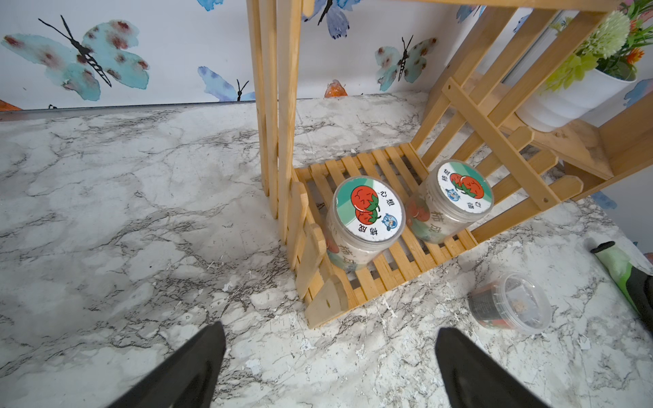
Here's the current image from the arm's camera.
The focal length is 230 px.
Q: Along the approach direction, how far is the small cup at (511, 303) past the fingertips in inches?
A: about 5.6 inches
Q: Along the approach direction, how far is the jar at (452, 200) past the fingertips in inches?
A: about 7.4 inches
Q: what sideways move puts the gripper in line with the small cup at (511, 303) in inches?
A: right 9.0 inches
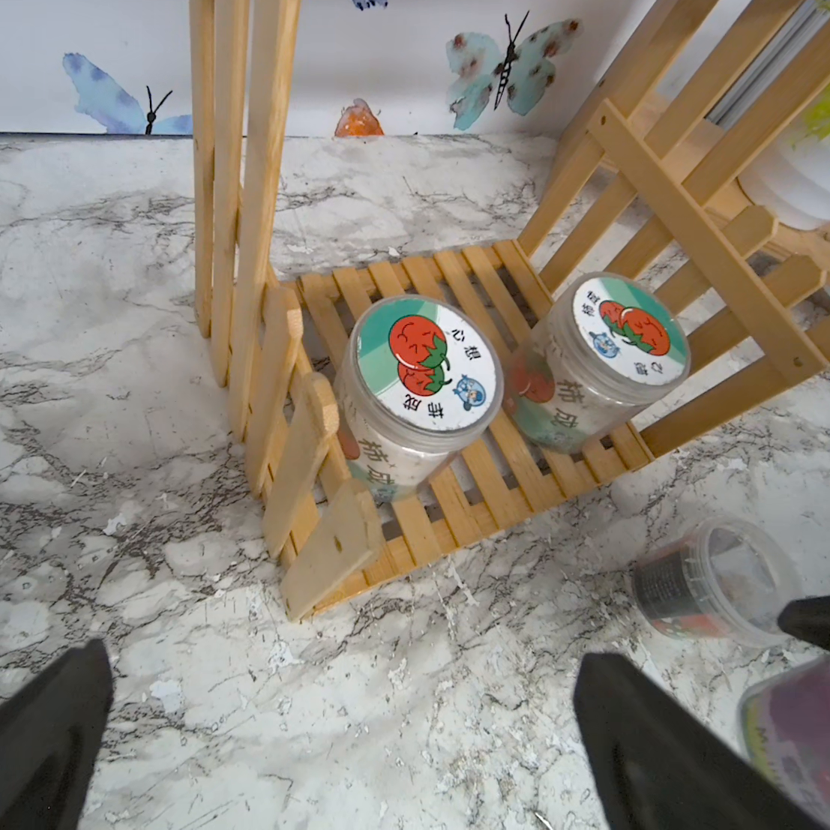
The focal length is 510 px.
Q: Along the approach direction, how far is the jar at (421, 378) past the fingertips in inches?
A: about 6.4 inches
Q: what sideways move puts the gripper in line with the jar at (421, 378) in inches?
A: right 1.6 inches
